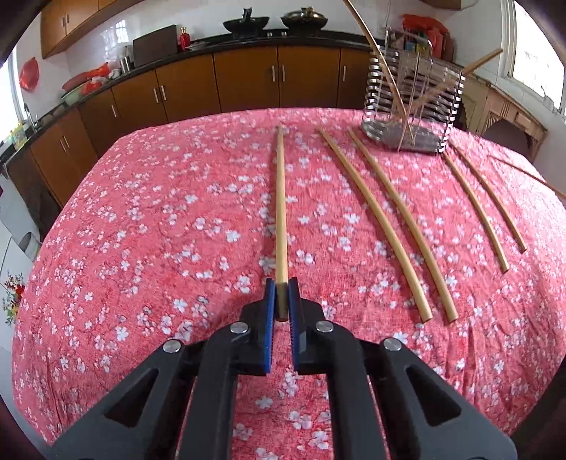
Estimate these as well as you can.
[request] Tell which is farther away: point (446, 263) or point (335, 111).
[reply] point (335, 111)
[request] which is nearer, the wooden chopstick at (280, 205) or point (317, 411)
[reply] Point (317, 411) is nearer the lens.
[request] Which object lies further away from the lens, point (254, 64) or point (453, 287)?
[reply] Farther: point (254, 64)
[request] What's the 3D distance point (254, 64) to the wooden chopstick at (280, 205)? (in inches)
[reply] Approximately 49.2 inches.
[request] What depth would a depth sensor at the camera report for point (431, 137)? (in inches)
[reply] Depth: 10.1 inches.
